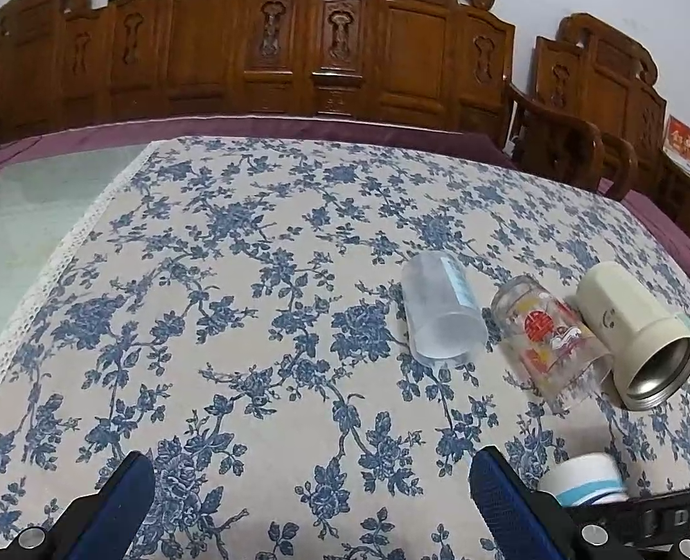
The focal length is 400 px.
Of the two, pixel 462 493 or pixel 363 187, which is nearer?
pixel 462 493

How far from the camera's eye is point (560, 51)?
1.147 meters

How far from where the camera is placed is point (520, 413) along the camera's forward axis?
0.268m

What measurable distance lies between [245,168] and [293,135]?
53.3cm

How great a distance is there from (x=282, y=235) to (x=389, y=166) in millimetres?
274

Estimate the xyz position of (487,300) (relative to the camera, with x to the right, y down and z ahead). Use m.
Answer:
(0.140, 0.017, 0.371)

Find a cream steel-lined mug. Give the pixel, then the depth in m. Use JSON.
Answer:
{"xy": [635, 332], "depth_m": 0.267}

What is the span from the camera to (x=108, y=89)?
1109 millimetres

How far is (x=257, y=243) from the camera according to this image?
38.9 centimetres

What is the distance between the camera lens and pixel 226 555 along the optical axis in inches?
6.48

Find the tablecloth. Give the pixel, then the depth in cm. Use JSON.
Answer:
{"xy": [249, 304], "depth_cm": 32.2}

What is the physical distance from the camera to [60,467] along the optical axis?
7.12 inches

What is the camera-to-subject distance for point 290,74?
1.172 m

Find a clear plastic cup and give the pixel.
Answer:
(442, 309)

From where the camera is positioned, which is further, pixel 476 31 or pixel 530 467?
pixel 476 31

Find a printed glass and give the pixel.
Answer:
(548,348)

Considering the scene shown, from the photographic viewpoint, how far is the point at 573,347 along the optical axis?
250mm

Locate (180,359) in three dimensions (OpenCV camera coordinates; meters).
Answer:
(-0.120, 0.056, 0.266)

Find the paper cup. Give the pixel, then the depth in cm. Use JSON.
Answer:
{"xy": [587, 480], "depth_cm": 16.8}

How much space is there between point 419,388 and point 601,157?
0.818 m

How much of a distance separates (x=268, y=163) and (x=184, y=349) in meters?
0.365

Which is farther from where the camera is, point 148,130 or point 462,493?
point 148,130
